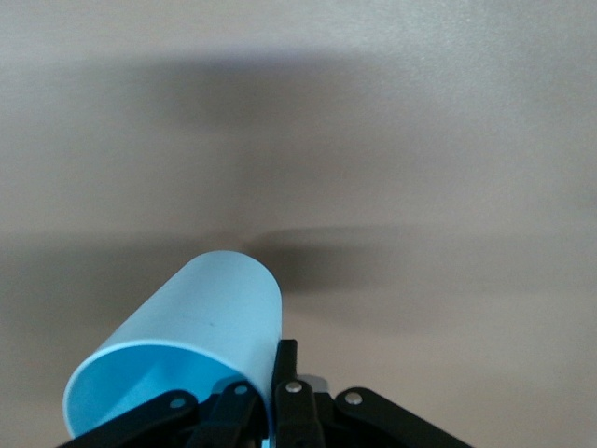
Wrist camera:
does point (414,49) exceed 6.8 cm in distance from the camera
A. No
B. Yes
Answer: B
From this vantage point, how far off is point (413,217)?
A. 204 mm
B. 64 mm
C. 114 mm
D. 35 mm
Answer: A
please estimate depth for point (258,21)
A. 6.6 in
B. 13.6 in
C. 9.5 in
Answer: A
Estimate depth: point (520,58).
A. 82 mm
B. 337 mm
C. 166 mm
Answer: C
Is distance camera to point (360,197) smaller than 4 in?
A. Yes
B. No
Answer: B
